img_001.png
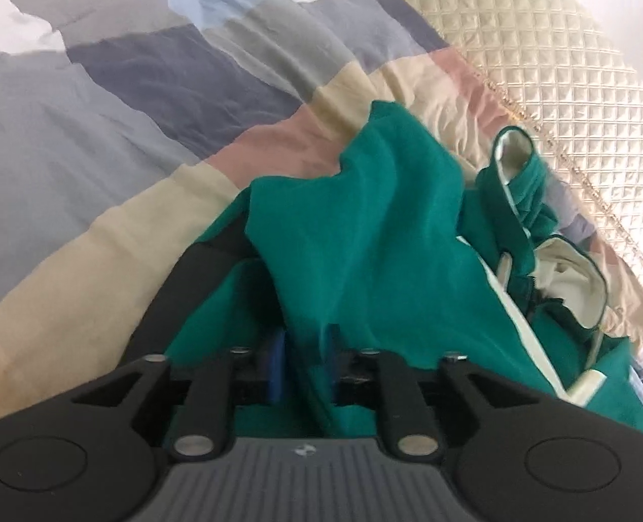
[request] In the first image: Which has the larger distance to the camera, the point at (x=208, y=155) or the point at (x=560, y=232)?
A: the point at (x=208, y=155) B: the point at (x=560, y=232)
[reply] B: the point at (x=560, y=232)
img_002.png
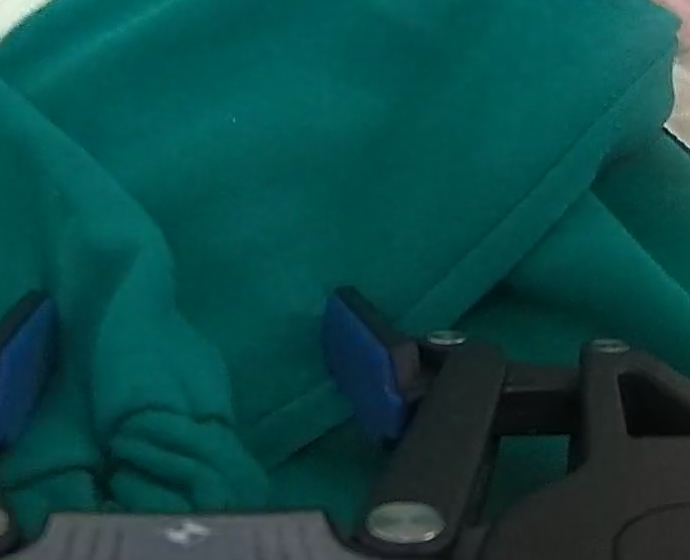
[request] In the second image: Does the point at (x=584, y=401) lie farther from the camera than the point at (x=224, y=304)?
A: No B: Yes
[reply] A: No
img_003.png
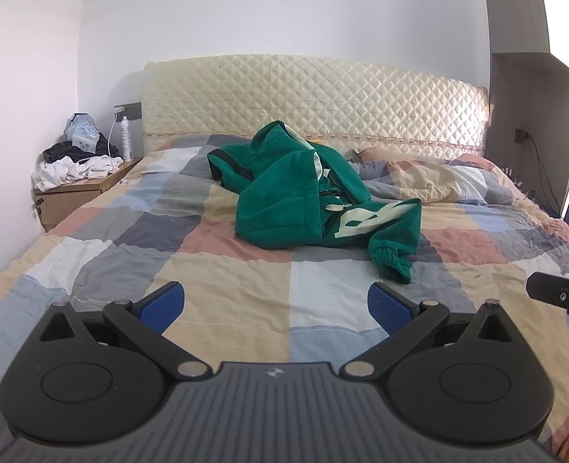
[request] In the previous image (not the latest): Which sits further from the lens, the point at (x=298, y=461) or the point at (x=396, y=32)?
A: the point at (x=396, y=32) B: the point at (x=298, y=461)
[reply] A: the point at (x=396, y=32)
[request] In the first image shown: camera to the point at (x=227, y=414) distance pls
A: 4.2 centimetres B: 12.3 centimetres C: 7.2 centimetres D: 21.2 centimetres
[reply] C: 7.2 centimetres
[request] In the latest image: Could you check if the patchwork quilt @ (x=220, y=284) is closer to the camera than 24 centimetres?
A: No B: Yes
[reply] A: No
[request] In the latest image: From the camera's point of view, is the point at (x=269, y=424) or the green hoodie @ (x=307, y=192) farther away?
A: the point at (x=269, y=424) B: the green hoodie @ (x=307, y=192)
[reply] B: the green hoodie @ (x=307, y=192)
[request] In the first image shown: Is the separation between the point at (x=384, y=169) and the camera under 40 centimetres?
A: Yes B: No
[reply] A: Yes
